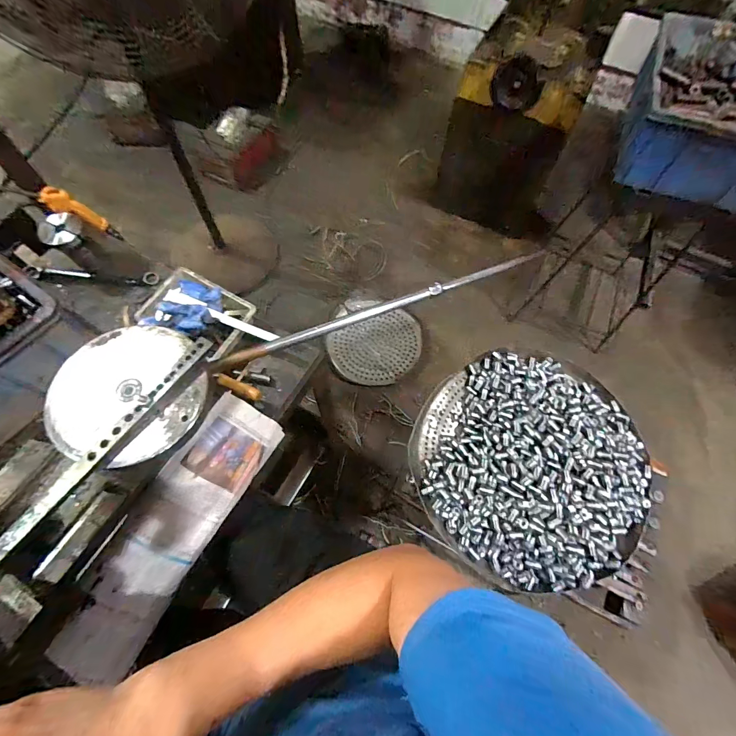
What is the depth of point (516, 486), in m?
0.584
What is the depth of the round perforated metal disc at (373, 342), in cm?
149.7
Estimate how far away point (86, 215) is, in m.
0.769
